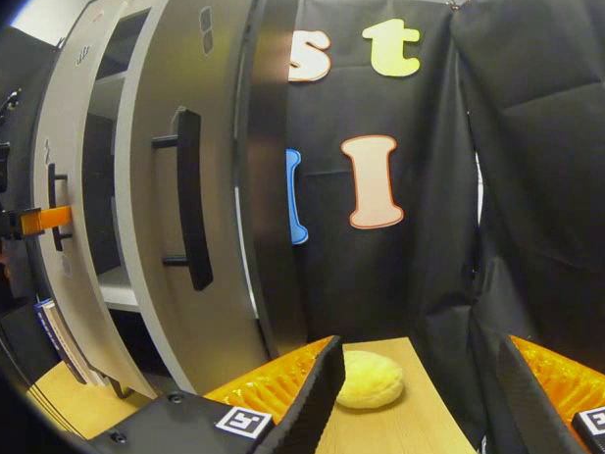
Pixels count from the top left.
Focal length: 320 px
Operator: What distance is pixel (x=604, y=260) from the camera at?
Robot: 33 centimeters, roughly.
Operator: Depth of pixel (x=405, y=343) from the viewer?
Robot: Somewhere near 79 centimeters.
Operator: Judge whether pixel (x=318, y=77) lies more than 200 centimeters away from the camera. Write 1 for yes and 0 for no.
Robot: 0
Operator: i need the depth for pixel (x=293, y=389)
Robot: Its depth is about 11 centimeters.
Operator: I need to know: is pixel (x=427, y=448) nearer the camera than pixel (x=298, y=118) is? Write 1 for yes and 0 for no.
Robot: 1
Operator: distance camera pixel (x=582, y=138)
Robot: 34 centimeters.
